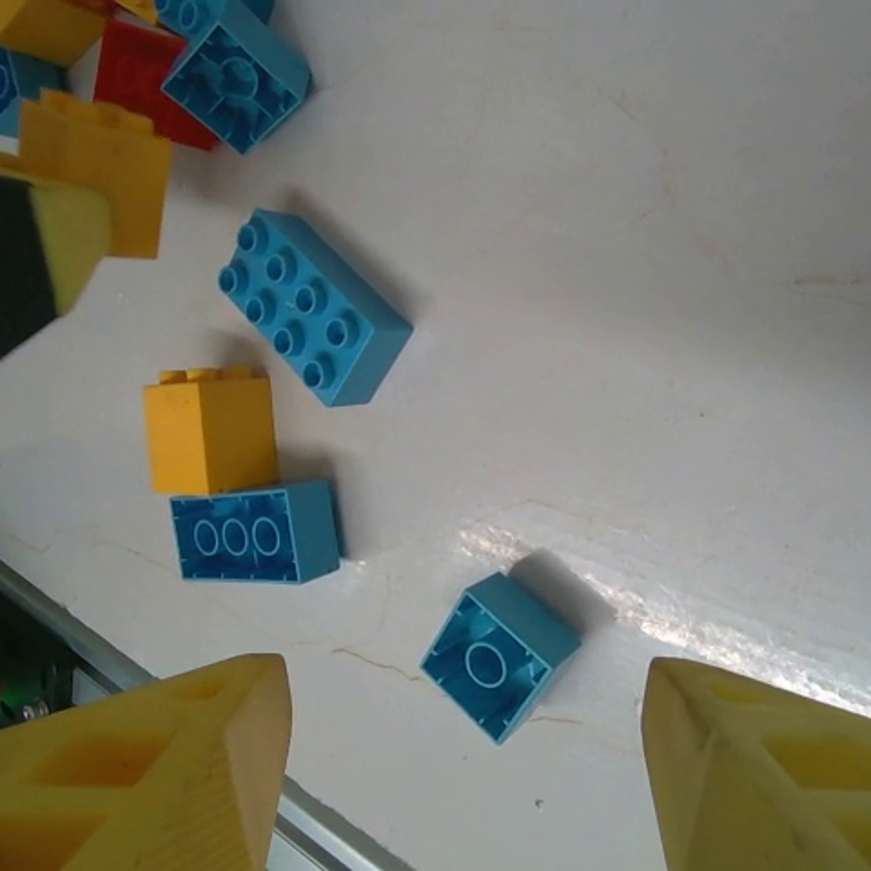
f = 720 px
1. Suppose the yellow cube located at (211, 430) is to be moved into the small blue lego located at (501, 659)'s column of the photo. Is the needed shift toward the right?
yes
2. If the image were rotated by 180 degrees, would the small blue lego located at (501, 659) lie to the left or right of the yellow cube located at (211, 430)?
left
